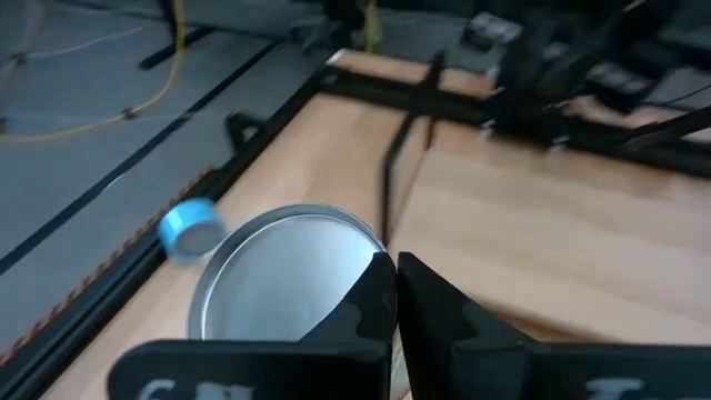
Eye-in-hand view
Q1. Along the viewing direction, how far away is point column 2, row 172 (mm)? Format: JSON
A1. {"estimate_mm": 1727}

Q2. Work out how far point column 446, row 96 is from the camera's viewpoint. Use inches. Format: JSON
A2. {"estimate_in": 25}

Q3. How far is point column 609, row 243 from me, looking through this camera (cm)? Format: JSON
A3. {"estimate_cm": 38}

